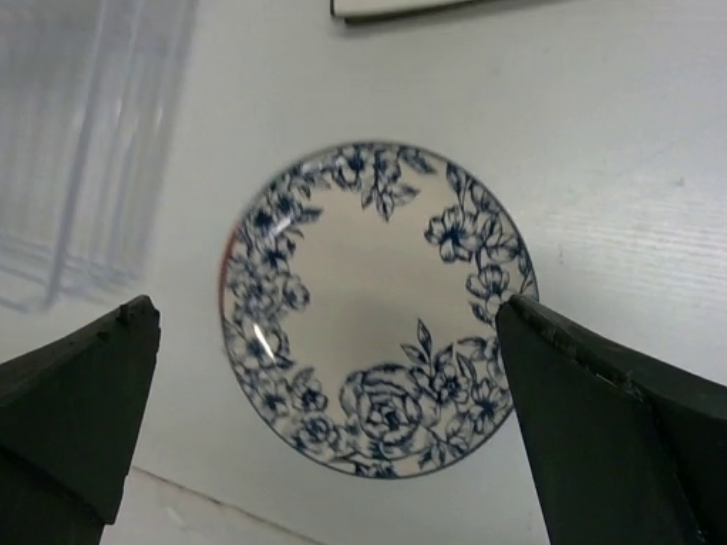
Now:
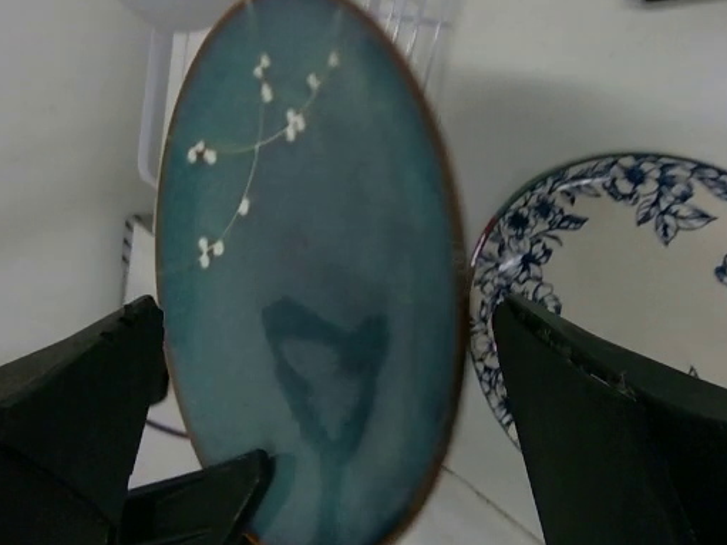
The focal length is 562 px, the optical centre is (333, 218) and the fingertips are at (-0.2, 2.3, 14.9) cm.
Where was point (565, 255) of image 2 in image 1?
[307, 246]
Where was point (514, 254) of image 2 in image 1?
[261, 252]
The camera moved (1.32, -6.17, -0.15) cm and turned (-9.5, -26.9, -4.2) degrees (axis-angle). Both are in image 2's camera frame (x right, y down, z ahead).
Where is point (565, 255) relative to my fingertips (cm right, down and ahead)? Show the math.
Same point in image 1: (307, 246)
Lens distortion: small
Corrected for the turn = (307, 246) rotated by (9.5, 26.9, 4.2) degrees = (589, 157)
Shift in y = 157 - 255 = -98 px
Pixels from centre = 157 - 218 = -61 px
Depth = (focal length * move down - pixels from centre * move ahead) / shift = (562 * (-6.17) - (-61) * (-0.15)) / (-98) = (-3467.54 - 9.15) / (-98) = -3476.69 / (-98) = 35.5 cm
Right of the camera = (x - centre x) * depth / focal length = (565 - 333) * 35.5 / 562 = 14.7 cm
Down from the camera = (y - centre y) * depth / focal length = (255 - 218) * 35.5 / 562 = 2.3 cm
Offset = (right, down, depth) - fingertips = (14.7, 2.3, 35.5) - (-0.2, 2.3, 14.9) = (14.9, 0.0, 20.6) cm
Between the fingers? no
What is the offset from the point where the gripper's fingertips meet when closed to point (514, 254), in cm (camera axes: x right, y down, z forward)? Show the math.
Same point in image 1: (261, 252)
Lens distortion: small
Corrected for the turn = (261, 252) rotated by (9.5, 26.9, 4.2) degrees = (535, 161)
Shift in y = 161 - 254 = -93 px
Pixels from centre = 161 - 218 = -57 px
Depth = (focal length * move down - pixels from centre * move ahead) / shift = (562 * (-6.17) - (-57) * (-0.15)) / (-93) = (-3467.54 - 8.55) / (-93) = -3476.09 / (-93) = 37.4 cm
Right of the camera = (x - centre x) * depth / focal length = (514 - 333) * 37.4 / 562 = 12.0 cm
Down from the camera = (y - centre y) * depth / focal length = (254 - 218) * 37.4 / 562 = 2.4 cm
Offset = (right, down, depth) - fingertips = (12.0, 2.4, 37.4) - (-0.2, 2.3, 14.9) = (12.2, 0.1, 22.5) cm
Between the fingers? no
